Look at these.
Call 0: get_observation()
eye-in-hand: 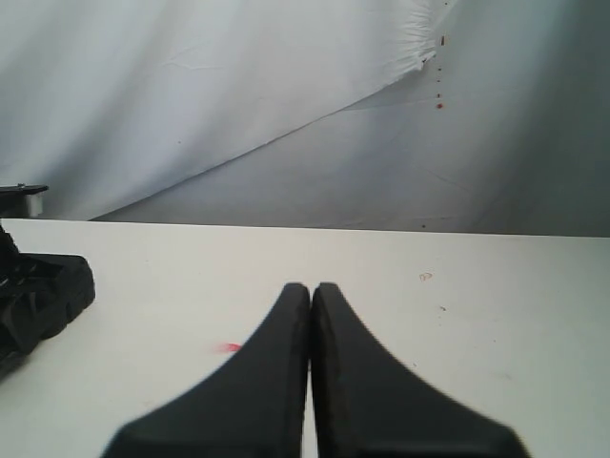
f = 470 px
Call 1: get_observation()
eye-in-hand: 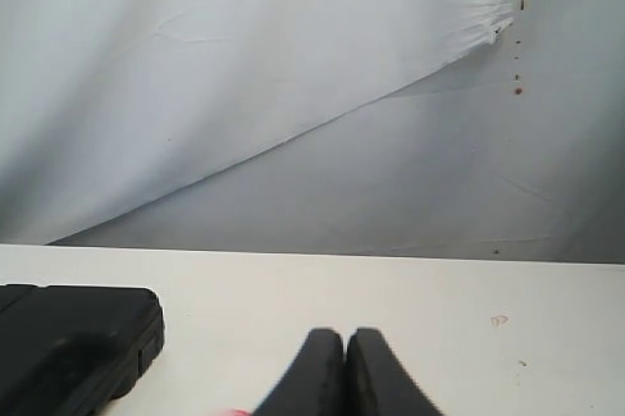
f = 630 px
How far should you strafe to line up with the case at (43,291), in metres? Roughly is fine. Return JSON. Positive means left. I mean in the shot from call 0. {"left_m": 0.25}
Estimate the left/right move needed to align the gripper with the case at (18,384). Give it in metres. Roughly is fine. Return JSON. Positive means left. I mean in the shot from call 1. {"left_m": 0.21}
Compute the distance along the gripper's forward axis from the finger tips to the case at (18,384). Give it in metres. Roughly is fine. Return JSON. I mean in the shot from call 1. {"value_m": 0.26}
